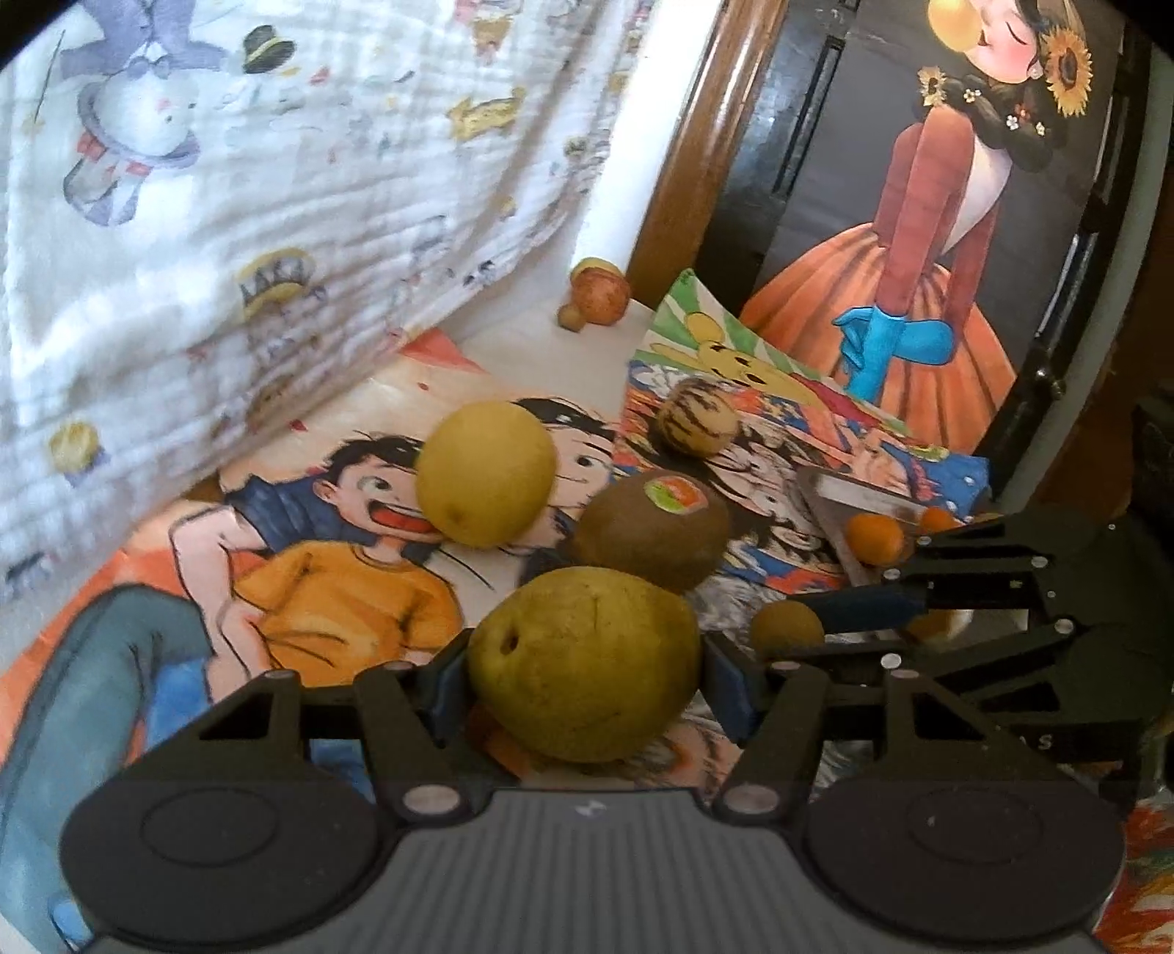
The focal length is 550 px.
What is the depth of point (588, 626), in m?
0.120
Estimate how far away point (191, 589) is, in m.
0.139
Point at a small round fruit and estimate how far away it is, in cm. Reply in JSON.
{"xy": [874, 538], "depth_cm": 29.6}
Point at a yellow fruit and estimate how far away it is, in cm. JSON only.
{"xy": [486, 465], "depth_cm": 18.5}
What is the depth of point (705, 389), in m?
0.327
